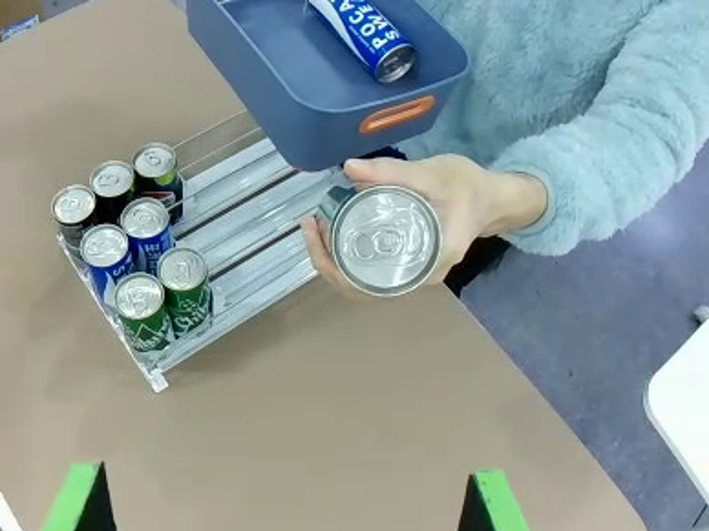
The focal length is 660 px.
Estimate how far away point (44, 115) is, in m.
0.929
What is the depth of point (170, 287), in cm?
65.6
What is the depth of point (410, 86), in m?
0.652
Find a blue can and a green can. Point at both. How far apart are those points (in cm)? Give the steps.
Blue can: at (355, 20), depth ~ 64.2 cm
Green can: at (139, 298), depth ~ 64.9 cm
Difference across the image ~ 36.4 cm
Depth difference = 64.9 - 64.2 = 0.7 cm
Straight-line distance = sqrt(difference across the image**2 + depth difference**2) = sqrt(36.4**2 + 0.7**2) = 36.4 cm
